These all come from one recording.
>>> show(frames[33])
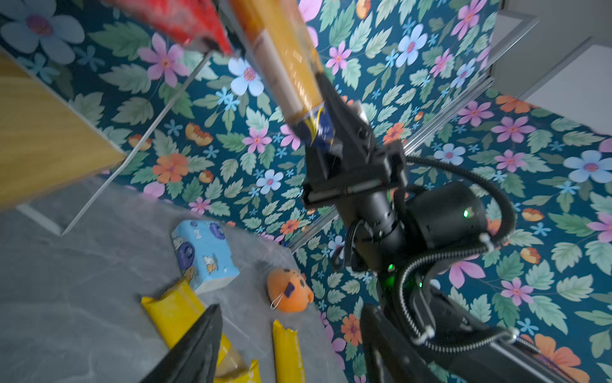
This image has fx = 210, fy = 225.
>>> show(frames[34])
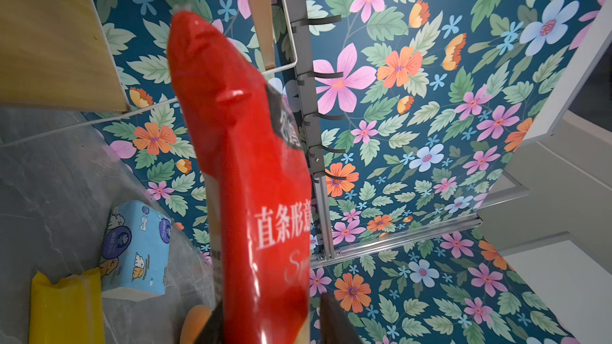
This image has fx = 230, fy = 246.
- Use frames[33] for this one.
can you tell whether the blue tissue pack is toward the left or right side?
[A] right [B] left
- B
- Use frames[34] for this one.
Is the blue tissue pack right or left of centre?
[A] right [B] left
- B
